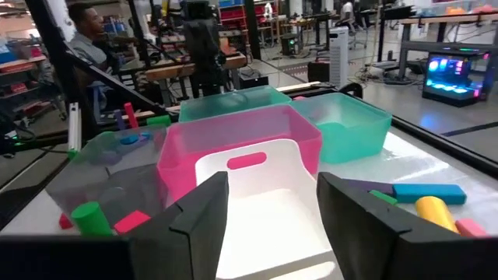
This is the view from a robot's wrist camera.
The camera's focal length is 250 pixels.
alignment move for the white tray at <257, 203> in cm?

The move is 0.0 cm left and 15.8 cm down.

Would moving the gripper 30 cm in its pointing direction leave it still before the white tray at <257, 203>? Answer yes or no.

No.

